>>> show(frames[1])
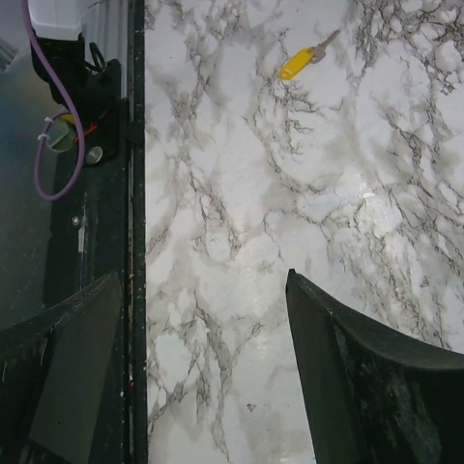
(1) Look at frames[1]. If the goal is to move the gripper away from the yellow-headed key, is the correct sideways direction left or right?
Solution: left
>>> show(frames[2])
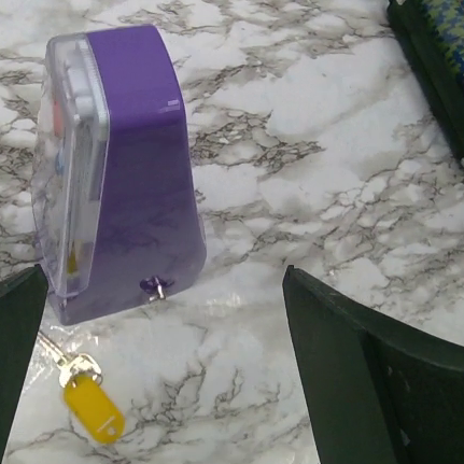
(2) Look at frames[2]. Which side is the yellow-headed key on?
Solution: left
